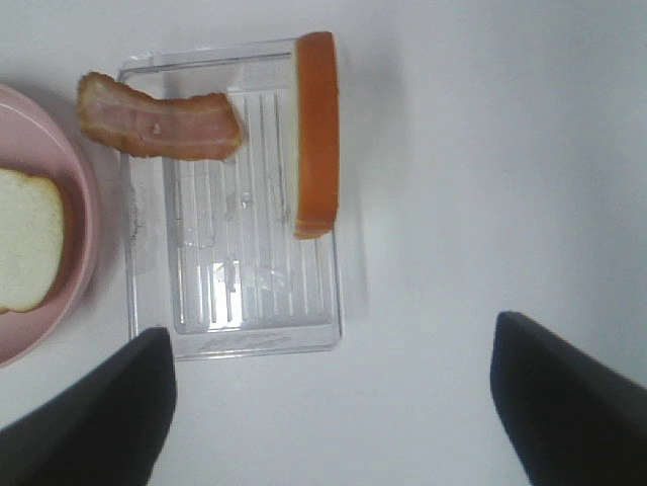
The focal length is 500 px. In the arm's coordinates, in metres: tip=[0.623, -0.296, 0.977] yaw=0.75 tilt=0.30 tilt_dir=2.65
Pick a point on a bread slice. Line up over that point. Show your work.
Bread slice: pixel (32, 217)
Spot straight below the gripper: (349, 242)
Error right in the image: about -0.216 m
Error up in the image: about 0.017 m
Image right, in the arm's axes = (cos(yaw), sin(yaw)) = (cos(0.75), sin(0.75)) = (0.732, 0.682)
Image up, in the arm's axes = (-sin(yaw), cos(yaw)) = (-0.682, 0.732)
Move = error right * image right + error up * image up = -0.216 * (0.732, 0.682) + 0.017 * (-0.682, 0.732) = (-0.170, -0.135) m
New position = tip + move = (0.623, -0.296) + (-0.170, -0.135) = (0.453, -0.431) m
Length of the move = sqrt((-0.170)^2 + (-0.135)^2) = 0.217 m
Lined up already (within 0.02 m)? 0.217 >= 0.02, so no
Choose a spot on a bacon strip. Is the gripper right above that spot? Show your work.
Bacon strip: pixel (194, 129)
Spot straight below the gripper: (349, 242)
Error right in the image: about -0.110 m
Error up in the image: about 0.080 m
Image right, in the arm's axes = (cos(yaw), sin(yaw)) = (cos(0.75), sin(0.75)) = (0.732, 0.682)
Image up, in the arm's axes = (-sin(yaw), cos(yaw)) = (-0.682, 0.732)
Move = error right * image right + error up * image up = -0.110 * (0.732, 0.682) + 0.080 * (-0.682, 0.732) = (-0.135, -0.016) m
New position = tip + move = (0.623, -0.296) + (-0.135, -0.016) = (0.488, -0.312) m
Length of the move = sqrt((-0.135)^2 + (-0.016)^2) = 0.136 m
Lined up (within 0.02 m)? 0.136 >= 0.02, so no
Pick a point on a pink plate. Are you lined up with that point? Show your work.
Pink plate: pixel (34, 147)
Spot straight below the gripper: (349, 242)
Error right in the image: about -0.226 m
Error up in the image: about 0.066 m
Image right, in the arm's axes = (cos(yaw), sin(yaw)) = (cos(0.75), sin(0.75)) = (0.732, 0.682)
Image up, in the arm's axes = (-sin(yaw), cos(yaw)) = (-0.682, 0.732)
Move = error right * image right + error up * image up = -0.226 * (0.732, 0.682) + 0.066 * (-0.682, 0.732) = (-0.210, -0.106) m
New position = tip + move = (0.623, -0.296) + (-0.210, -0.106) = (0.413, -0.402) m
Length of the move = sqrt((-0.210)^2 + (-0.106)^2) = 0.235 m
Lined up (within 0.02 m)? 0.235 >= 0.02, so no
